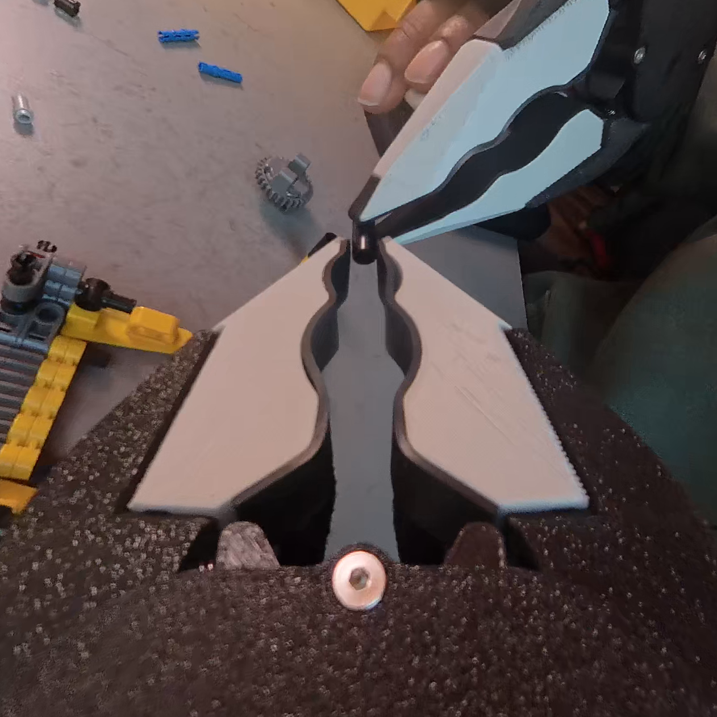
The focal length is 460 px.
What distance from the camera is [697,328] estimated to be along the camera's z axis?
22.2 cm

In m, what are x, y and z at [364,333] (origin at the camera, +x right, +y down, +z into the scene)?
(0.004, -0.015, 0.217)

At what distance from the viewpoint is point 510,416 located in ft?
0.259

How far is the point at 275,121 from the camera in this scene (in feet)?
0.796

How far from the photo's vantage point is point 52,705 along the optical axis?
49 mm

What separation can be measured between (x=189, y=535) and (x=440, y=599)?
3.3 centimetres

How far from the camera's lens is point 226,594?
2.20 inches

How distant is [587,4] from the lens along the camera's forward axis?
11.9 centimetres

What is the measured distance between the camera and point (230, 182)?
0.206 meters

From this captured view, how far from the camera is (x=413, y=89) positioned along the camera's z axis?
14.3 cm

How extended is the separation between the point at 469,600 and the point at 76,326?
13.6 cm

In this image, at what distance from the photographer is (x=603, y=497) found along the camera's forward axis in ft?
0.223

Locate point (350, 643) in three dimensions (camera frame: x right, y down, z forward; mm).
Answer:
(-1, 28, 52)

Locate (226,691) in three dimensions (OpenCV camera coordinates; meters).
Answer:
(-0.012, 0.031, 0.050)
